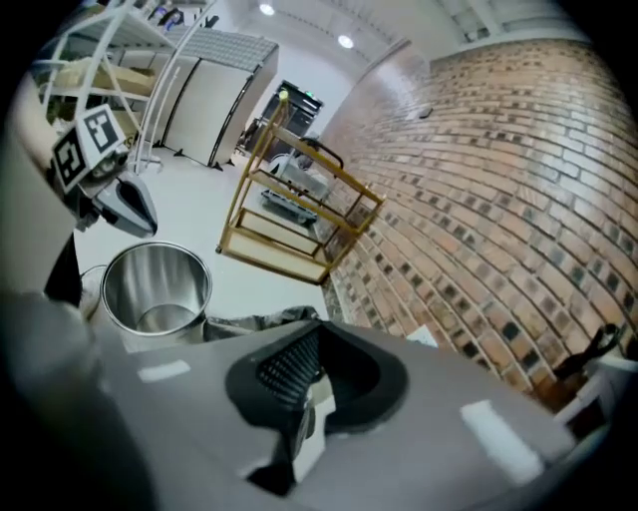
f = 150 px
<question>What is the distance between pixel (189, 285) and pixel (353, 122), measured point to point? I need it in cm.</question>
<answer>Looks like 283.9 cm.</answer>
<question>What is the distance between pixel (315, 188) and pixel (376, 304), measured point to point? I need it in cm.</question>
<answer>Looks like 127.3 cm.</answer>
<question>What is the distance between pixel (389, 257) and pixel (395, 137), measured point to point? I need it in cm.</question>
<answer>Looks like 96.5 cm.</answer>
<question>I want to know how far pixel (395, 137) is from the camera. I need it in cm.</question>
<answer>Approximately 92.4 cm.</answer>
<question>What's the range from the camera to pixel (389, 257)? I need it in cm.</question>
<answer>Around 66.1 cm.</answer>
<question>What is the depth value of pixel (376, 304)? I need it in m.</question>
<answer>That's 0.626 m.</answer>
